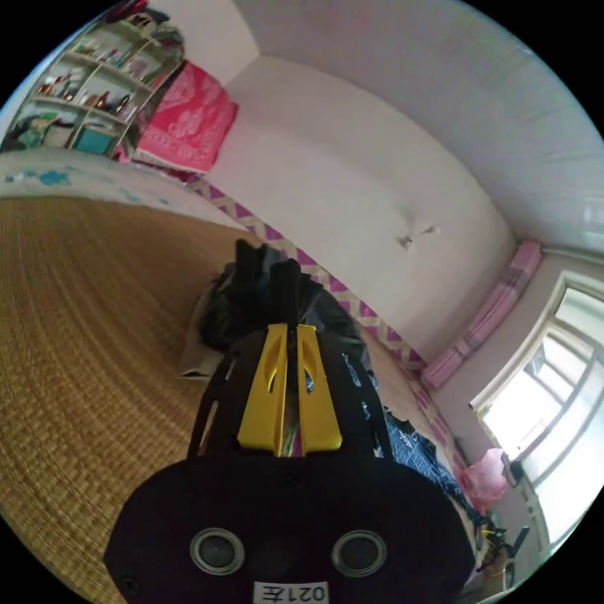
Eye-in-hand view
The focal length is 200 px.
### Tell me the distance from the viewpoint to the surface at <216, 340>.
A) 833 mm
B) 2145 mm
C) 1337 mm
D) 519 mm
D

### How far off is the surface at <273, 471> from whoever took this picture?
A) 158 mm
B) 43 mm
C) 23 mm
D) 83 mm
B

### What's the camera's distance to the surface at <230, 482>?
A) 84 mm
B) 18 mm
C) 39 mm
C

### Camera-to-surface at <337, 486> range?
A) 188 mm
B) 18 mm
C) 86 mm
D) 39 mm
D

### Need depth of the surface at <227, 476> from the camera.
A) 196 mm
B) 116 mm
C) 69 mm
D) 41 mm
D

### How far is the surface at <227, 476> from the surface at <273, 471>?
13 mm

